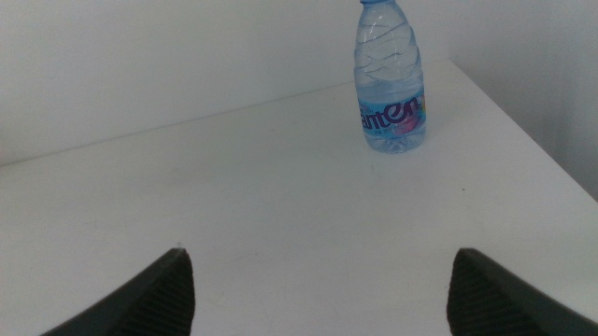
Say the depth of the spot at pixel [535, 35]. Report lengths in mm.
Approx. 598 millimeters
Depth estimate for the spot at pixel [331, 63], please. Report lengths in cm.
Approx. 60.2 centimeters
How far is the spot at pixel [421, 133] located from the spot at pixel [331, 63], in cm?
Approx. 21.8 centimeters
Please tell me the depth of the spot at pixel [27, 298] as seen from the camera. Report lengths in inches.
Approx. 14.7 inches
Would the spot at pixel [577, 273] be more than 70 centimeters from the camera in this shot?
No
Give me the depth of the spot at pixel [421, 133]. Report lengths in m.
Approx. 0.432 meters
